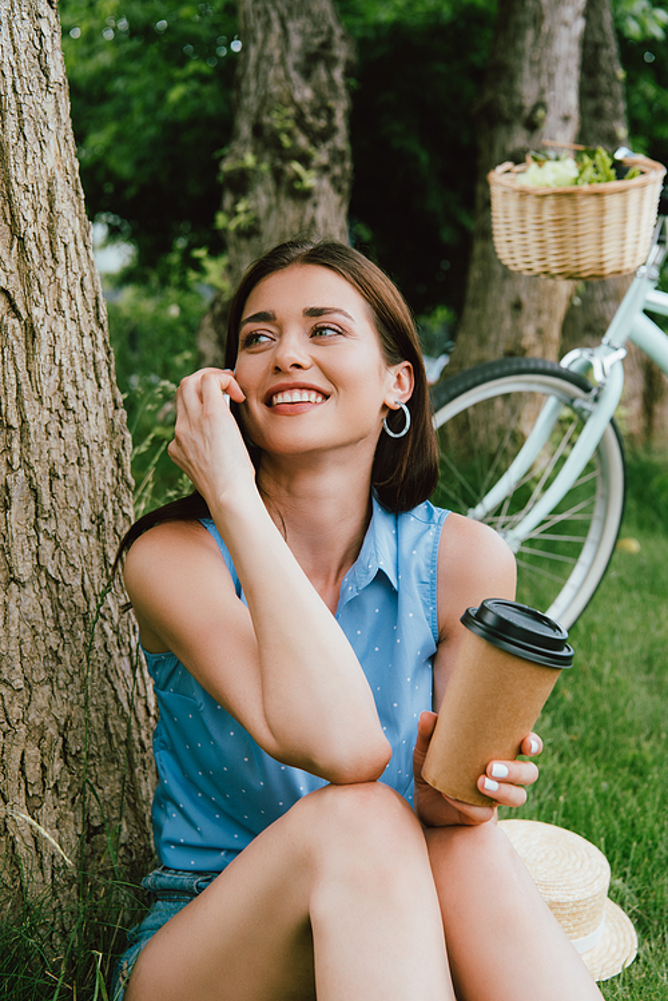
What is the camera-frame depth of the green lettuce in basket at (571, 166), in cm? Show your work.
Edge pixels: (517, 179), (639, 170)
Physical size across the line of sight: about 36.5 cm
Size in the image = sqrt((639 - 517)^2 + (179 - 170)^2) = 122 px
Focal length: about 870 px
Depth = focal length * physical size / size in the image = 870 * 36.5 / 122 = 260.3 cm
